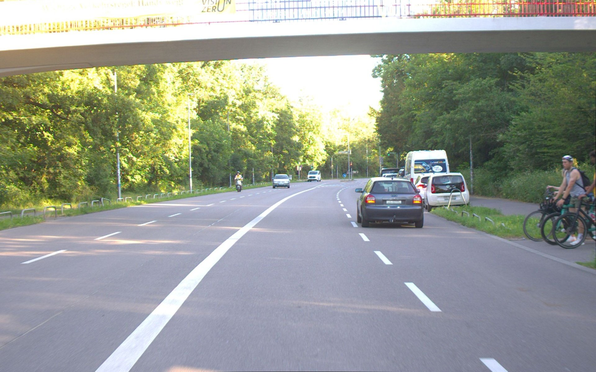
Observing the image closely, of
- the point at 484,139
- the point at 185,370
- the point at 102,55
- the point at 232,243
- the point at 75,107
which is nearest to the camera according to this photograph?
the point at 185,370

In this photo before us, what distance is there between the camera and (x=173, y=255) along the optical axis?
18866 millimetres

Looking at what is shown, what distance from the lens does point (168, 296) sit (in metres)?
12.9

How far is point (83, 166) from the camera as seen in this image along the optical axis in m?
54.3

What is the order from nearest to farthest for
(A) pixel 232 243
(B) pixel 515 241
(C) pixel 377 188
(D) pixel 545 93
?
1. (A) pixel 232 243
2. (B) pixel 515 241
3. (C) pixel 377 188
4. (D) pixel 545 93

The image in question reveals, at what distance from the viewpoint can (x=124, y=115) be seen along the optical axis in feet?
178

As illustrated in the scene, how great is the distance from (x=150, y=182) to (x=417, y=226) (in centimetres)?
5031

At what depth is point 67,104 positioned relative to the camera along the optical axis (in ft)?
172

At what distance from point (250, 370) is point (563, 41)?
1048 inches

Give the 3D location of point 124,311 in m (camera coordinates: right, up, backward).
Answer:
(-1.86, -1.40, -11.58)

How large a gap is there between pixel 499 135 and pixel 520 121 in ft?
5.74

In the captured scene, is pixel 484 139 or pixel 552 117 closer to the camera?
pixel 552 117

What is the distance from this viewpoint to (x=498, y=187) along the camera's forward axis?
57299 millimetres

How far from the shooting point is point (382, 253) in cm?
2009

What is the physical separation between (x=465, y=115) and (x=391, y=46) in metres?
19.9

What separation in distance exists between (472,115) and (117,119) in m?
18.0

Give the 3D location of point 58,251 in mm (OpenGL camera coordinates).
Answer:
(-4465, -1299, -19960)

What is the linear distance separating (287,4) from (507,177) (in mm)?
23961

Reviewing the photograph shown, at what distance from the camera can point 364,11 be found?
3175 cm

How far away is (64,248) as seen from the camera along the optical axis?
2038cm

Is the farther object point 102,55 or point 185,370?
point 102,55

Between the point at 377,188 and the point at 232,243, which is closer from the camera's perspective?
the point at 232,243

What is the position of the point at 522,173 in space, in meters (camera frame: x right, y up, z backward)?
(10.58, 0.40, -49.66)
